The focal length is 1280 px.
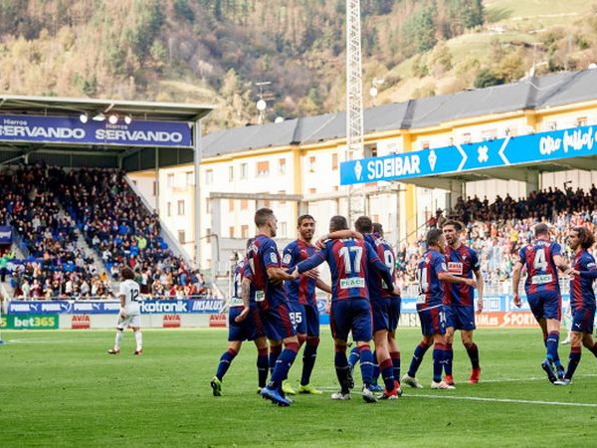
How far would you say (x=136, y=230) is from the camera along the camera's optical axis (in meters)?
71.4

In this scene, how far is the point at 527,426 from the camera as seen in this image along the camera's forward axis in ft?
43.4

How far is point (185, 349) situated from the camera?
112 feet

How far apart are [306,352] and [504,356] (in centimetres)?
967

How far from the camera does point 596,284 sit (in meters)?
54.6

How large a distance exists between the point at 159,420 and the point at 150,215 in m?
58.8

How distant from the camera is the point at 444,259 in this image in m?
18.9

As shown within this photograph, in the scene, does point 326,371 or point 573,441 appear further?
point 326,371

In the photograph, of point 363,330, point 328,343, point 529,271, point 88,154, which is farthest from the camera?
point 88,154

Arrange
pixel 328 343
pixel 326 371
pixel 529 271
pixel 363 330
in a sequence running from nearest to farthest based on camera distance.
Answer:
pixel 363 330
pixel 529 271
pixel 326 371
pixel 328 343

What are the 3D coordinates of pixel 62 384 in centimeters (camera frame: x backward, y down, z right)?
(-2124, 265, -389)

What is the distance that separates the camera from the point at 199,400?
17.5m

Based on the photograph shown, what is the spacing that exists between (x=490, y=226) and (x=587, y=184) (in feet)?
18.7

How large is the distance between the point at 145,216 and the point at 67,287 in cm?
1035

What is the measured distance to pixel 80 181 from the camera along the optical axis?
7330 cm

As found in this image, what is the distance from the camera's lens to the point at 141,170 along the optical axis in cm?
7566

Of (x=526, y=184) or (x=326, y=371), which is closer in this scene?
(x=326, y=371)

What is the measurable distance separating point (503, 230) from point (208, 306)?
50.6 ft

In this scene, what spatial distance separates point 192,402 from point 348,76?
61.7 meters

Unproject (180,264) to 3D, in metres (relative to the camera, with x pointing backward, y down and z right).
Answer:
(-69.41, 2.18, -6.37)

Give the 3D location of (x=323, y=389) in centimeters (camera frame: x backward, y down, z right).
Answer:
(-1897, 246, 38)

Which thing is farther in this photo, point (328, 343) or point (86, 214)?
point (86, 214)

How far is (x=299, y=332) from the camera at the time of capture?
18.0 m
